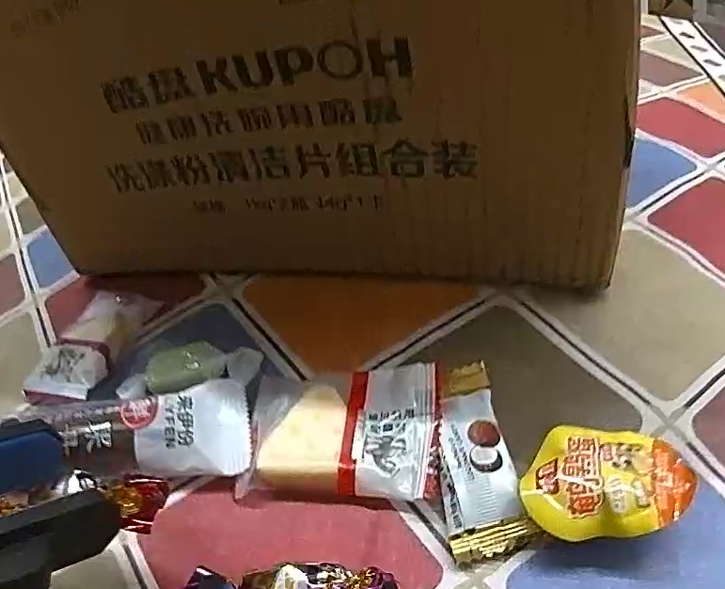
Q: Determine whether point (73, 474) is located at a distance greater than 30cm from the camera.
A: no
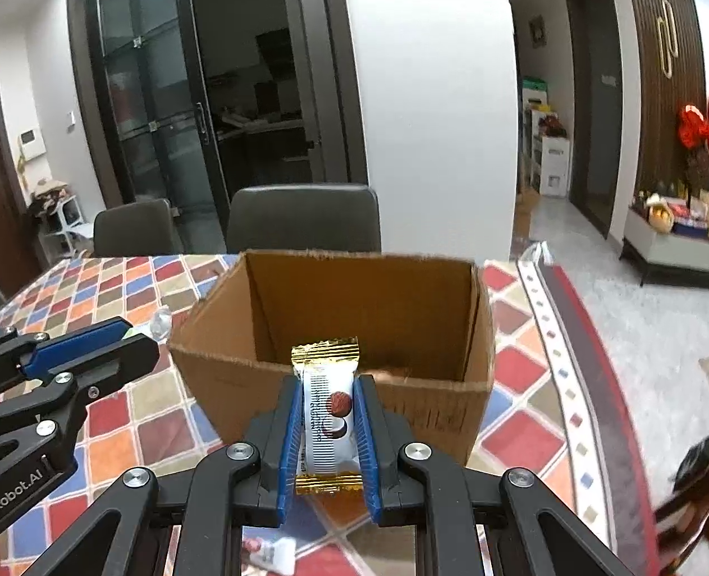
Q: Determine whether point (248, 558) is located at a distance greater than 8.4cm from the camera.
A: yes
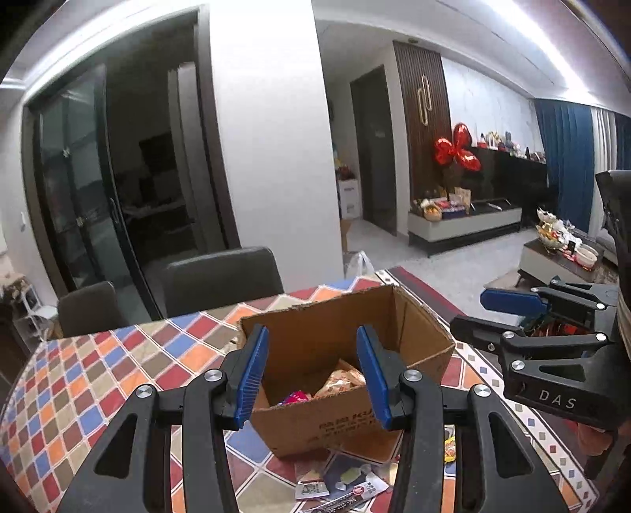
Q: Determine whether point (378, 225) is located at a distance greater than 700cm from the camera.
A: no
